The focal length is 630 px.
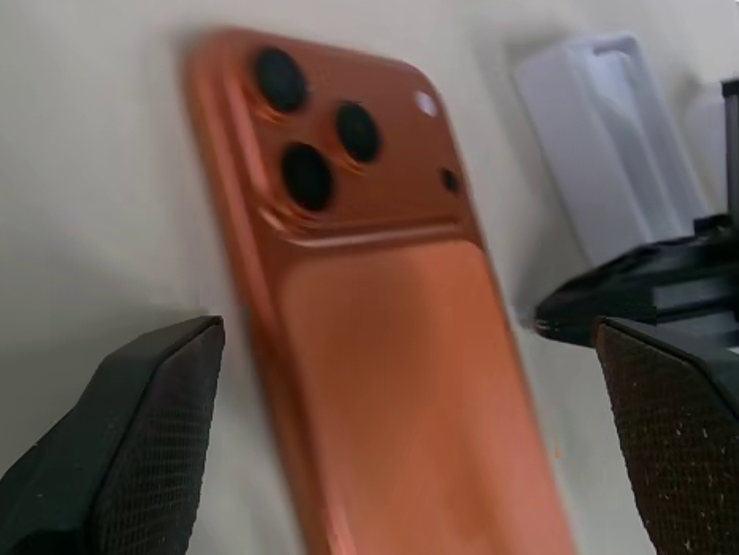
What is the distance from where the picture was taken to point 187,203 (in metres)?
0.110

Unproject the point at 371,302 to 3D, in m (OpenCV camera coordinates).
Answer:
(0.001, 0.005, 0.125)

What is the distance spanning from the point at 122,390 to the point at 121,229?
0.037 metres

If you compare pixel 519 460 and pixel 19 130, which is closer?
pixel 19 130

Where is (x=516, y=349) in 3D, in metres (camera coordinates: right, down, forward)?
(0.038, 0.018, 0.160)

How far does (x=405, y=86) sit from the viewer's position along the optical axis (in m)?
0.153

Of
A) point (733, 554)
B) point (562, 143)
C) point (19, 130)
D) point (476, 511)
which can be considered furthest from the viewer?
point (562, 143)

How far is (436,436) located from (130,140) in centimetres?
8.2

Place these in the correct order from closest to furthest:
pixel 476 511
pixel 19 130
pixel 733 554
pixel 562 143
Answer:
pixel 733 554 < pixel 19 130 < pixel 476 511 < pixel 562 143

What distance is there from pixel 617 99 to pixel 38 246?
0.800 feet

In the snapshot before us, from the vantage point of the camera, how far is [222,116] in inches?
4.36

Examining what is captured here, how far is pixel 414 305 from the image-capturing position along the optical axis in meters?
0.135

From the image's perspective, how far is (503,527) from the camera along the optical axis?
13.8cm

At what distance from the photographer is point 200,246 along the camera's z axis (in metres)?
0.109

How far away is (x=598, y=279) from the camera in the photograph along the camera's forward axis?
0.171 meters

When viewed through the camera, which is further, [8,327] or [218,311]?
[218,311]

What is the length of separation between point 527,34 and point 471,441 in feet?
0.566

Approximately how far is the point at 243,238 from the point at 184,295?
1.4cm

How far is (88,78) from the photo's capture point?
0.102 m

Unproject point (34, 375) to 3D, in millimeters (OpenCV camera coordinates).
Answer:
(-45, 13, 83)

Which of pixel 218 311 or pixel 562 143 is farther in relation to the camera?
pixel 562 143

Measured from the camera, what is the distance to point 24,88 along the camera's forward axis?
9.4 centimetres

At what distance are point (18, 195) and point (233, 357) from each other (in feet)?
0.139
